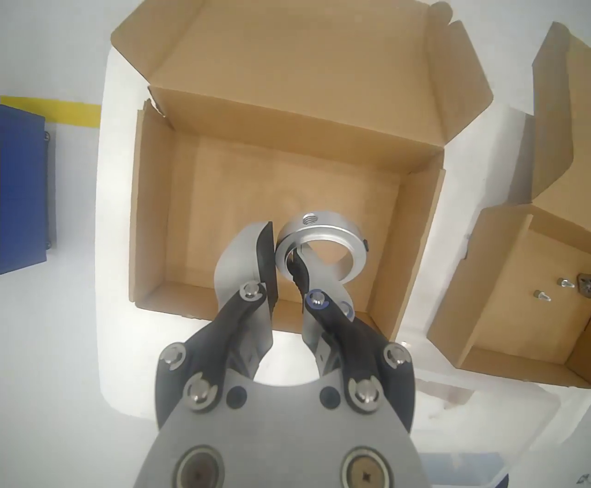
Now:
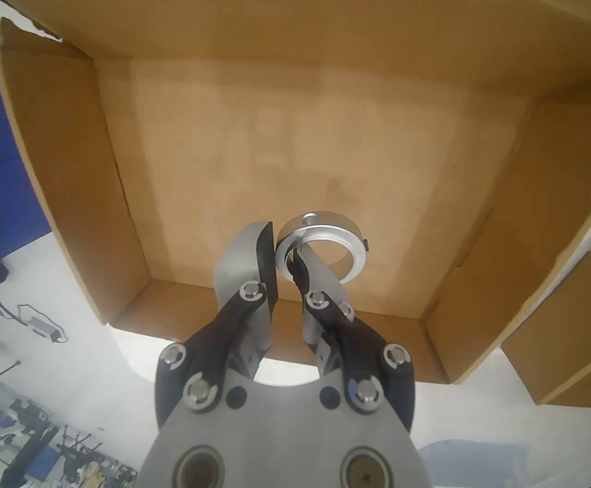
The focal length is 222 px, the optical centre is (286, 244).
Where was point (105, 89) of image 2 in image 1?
[177, 148]
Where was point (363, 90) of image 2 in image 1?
[322, 168]
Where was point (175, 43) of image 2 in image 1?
[231, 134]
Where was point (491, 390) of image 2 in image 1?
[432, 388]
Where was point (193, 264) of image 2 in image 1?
[204, 268]
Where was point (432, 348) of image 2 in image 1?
[374, 328]
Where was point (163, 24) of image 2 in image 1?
[231, 125]
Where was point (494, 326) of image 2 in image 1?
[402, 292]
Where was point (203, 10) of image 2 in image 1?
[254, 124]
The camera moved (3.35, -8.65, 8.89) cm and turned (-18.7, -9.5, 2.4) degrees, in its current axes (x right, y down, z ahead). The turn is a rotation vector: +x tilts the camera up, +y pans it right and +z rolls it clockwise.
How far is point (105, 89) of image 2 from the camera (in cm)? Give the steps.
Same point in image 1: (177, 148)
Lens distortion: too large to triangulate
Depth by eye ≈ 15.4 cm
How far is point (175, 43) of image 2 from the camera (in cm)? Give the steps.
Same point in image 1: (231, 134)
Lens distortion: too large to triangulate
Depth by eye ≈ 12.5 cm
